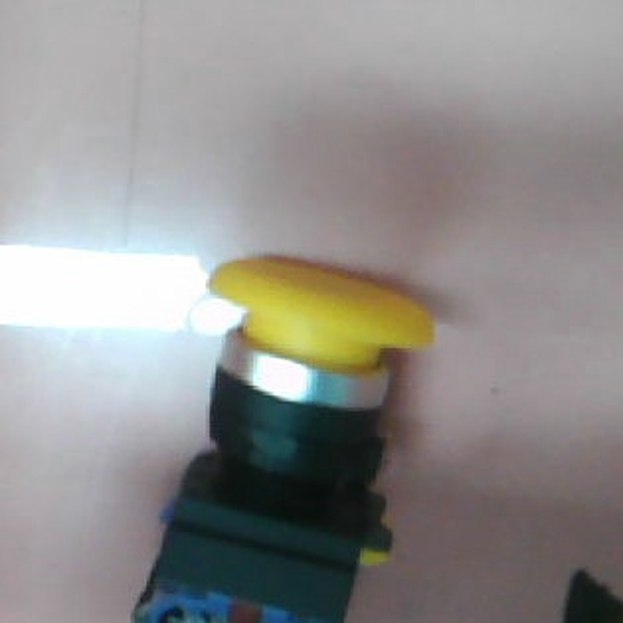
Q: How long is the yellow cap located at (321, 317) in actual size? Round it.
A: close to 4 cm
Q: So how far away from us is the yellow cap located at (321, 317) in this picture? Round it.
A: About 15 cm from the camera.
